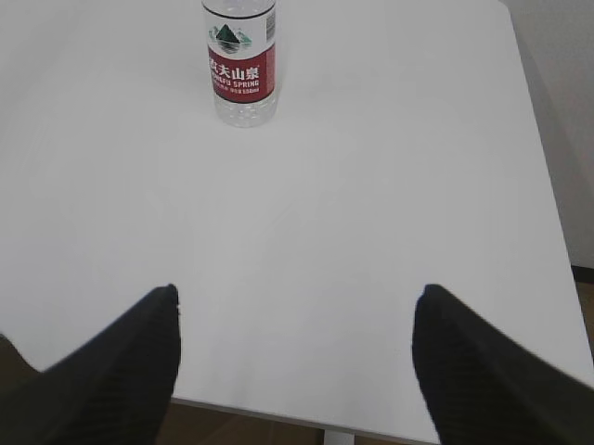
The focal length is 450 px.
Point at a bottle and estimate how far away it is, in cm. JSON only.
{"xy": [239, 25], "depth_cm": 37.1}
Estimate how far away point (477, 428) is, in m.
0.083
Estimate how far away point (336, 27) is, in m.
0.569
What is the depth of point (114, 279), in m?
0.354
